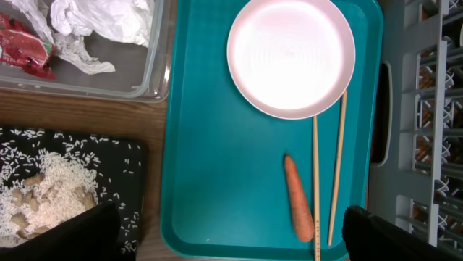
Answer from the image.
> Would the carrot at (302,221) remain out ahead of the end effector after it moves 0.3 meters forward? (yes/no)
No.
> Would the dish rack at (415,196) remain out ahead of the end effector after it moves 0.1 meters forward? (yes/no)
Yes.
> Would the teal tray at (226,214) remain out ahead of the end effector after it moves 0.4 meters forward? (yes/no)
No.
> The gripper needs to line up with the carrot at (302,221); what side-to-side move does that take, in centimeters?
From here, 10.1 centimeters right.
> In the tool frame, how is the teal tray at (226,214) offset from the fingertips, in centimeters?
Move 0.9 centimeters left, 19.4 centimeters down and 18.9 centimeters forward.
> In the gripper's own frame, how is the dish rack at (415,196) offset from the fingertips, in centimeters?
In the end effector's own frame, reaching the dish rack at (415,196) takes a move of 22.9 centimeters right, 12.9 centimeters down and 15.5 centimeters forward.
